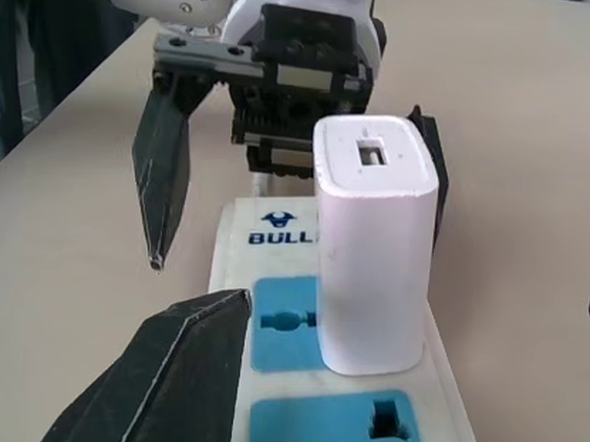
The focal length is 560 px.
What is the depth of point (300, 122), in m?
0.207
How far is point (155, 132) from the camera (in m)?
0.171
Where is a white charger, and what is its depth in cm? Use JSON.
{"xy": [376, 175], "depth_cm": 11.5}
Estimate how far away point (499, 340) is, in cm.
17.6
